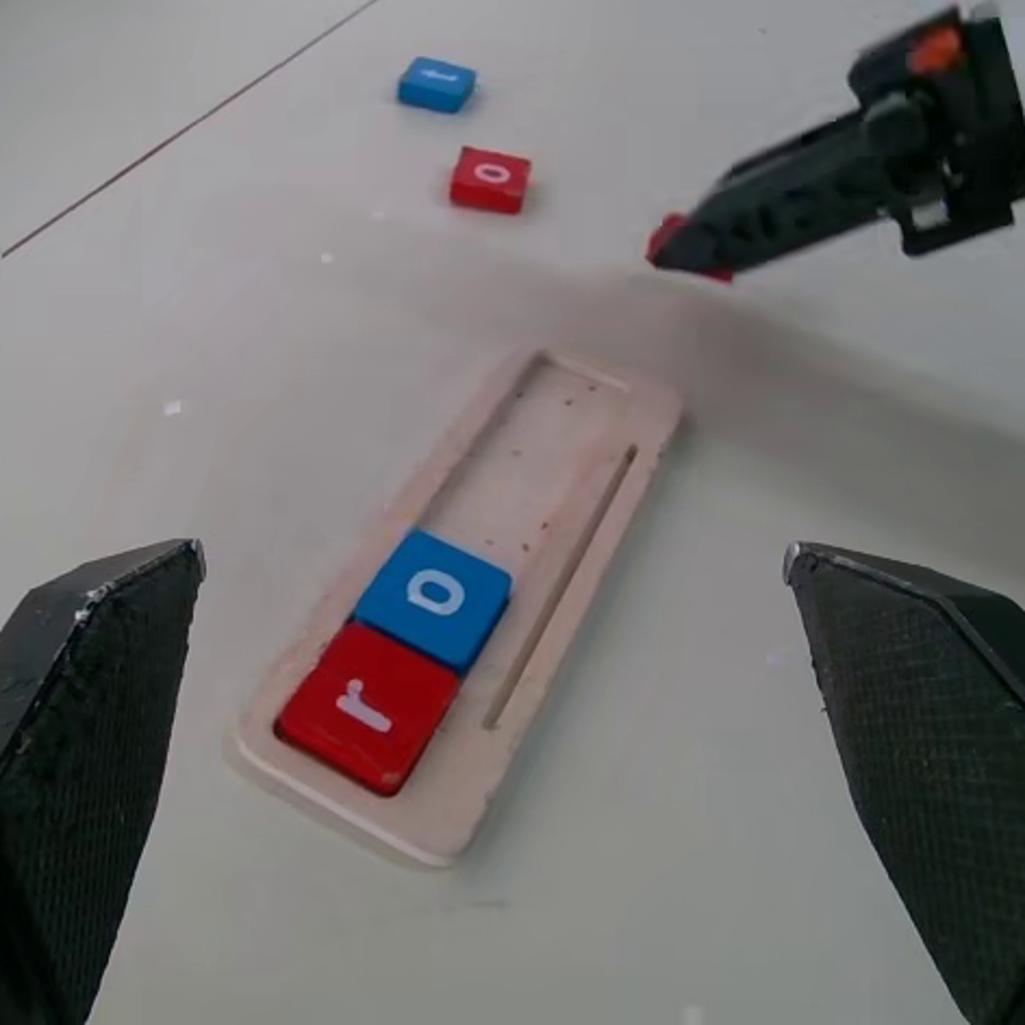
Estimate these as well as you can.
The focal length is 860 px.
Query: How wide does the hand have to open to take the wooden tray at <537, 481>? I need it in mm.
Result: 61 millimetres
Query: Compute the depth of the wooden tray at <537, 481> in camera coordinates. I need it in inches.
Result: 9.8 inches
